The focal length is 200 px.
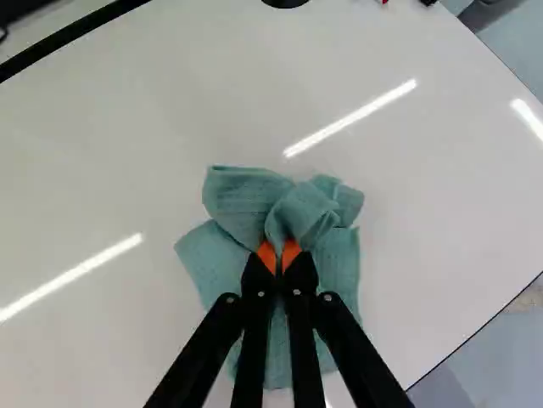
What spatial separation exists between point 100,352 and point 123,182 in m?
0.180

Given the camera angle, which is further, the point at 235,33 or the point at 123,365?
the point at 235,33

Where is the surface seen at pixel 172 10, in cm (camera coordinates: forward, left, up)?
(29.1, 15.8, 29.7)

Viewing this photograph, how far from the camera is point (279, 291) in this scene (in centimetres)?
13.0

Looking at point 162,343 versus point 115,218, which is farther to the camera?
point 115,218

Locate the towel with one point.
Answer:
[242,200]

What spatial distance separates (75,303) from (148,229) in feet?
0.342

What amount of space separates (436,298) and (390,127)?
20.0cm

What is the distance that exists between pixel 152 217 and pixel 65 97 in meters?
0.217

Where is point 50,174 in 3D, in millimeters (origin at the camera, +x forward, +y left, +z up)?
(239, 278, 45)

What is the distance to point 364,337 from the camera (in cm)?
10.0

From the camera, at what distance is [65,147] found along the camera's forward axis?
0.247 m

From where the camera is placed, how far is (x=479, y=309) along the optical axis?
20.3 cm

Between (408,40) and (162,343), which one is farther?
(408,40)

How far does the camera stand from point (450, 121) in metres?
0.249

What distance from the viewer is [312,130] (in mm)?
251

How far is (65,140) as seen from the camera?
24.9 cm

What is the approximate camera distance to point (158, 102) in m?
0.259
